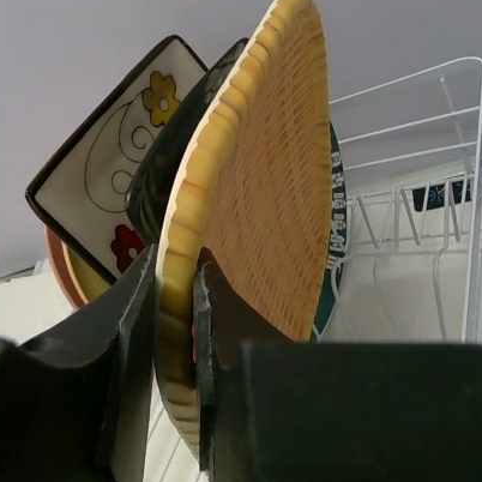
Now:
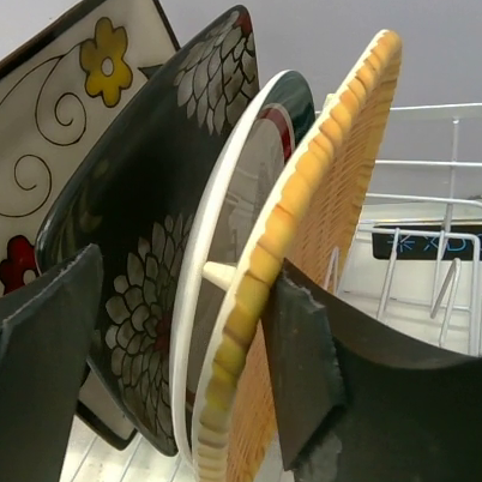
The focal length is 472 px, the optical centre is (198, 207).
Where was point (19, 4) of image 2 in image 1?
[101, 79]
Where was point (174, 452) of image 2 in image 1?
hidden
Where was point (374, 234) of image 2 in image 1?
[414, 191]
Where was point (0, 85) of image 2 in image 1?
[94, 128]
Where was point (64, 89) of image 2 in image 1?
[135, 124]
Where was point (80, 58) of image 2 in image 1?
[143, 101]
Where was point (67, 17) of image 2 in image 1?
[129, 76]
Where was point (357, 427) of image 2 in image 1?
on the gripper
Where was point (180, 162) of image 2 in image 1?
hidden
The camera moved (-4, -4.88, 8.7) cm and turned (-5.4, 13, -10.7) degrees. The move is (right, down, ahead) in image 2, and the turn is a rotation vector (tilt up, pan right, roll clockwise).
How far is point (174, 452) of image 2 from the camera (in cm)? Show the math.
In image 1: hidden, so can't triangulate
Depth by eye ~ 26.3 cm
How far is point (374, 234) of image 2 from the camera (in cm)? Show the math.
In image 1: (414, 191)
Lens distortion: small
Without the rotation = (414, 191) rotated by (5.4, -13, 10.7) degrees = (299, 177)
Disparity in x = 299 - 374 = -75 px
Pixels from centre = 299 - 198 = 101 px
Depth = (focal length * move right - pixels from centre * move ahead) / disparity = (472 * (-4) - 101 * 8.7) / (-75) = (-1888 - 878.7) / (-75) = -2766.7 / (-75) = 36.9 cm
